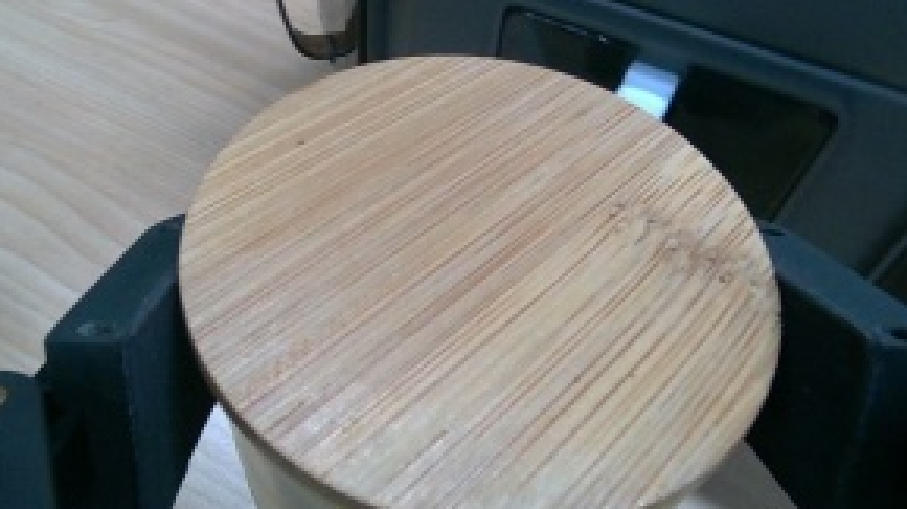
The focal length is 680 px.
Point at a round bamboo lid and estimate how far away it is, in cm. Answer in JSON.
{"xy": [478, 290], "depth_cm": 6.2}
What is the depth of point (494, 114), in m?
0.078
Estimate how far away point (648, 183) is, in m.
0.072
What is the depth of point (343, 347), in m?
0.058
